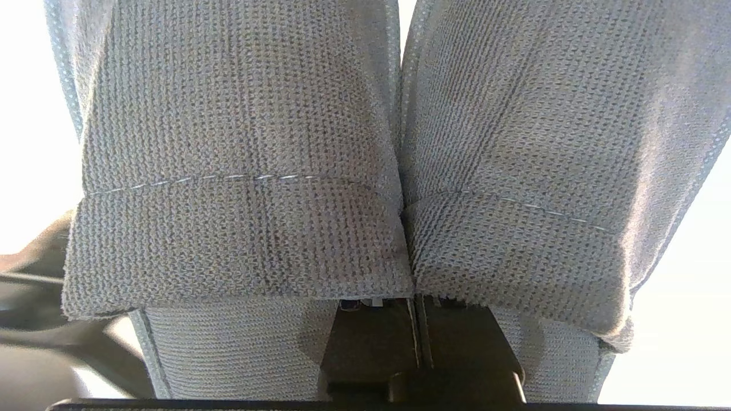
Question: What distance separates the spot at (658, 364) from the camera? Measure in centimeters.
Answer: 50.8 centimeters

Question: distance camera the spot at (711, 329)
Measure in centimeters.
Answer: 48.4 centimeters

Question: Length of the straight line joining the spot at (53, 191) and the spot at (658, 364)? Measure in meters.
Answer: 0.859 meters

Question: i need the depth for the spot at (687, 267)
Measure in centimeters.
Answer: 45.6 centimeters

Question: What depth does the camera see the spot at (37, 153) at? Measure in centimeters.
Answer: 46.4 centimeters

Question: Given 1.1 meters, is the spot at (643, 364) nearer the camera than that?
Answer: yes

